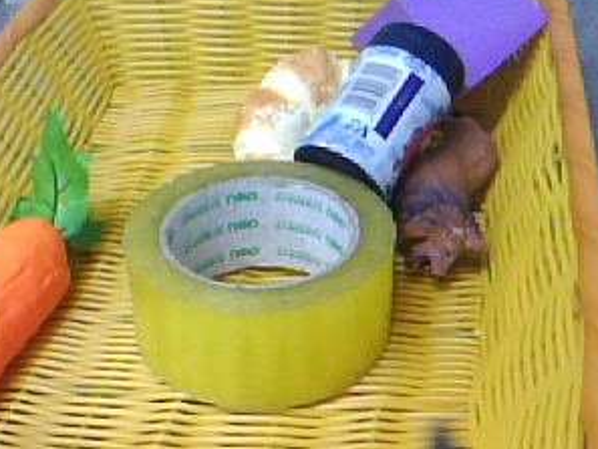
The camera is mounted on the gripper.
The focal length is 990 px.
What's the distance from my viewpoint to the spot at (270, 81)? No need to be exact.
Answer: 50 cm
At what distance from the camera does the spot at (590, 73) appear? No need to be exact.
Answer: 61 cm
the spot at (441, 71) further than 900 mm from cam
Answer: no
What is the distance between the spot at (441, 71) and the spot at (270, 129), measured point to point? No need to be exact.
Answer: 9 cm
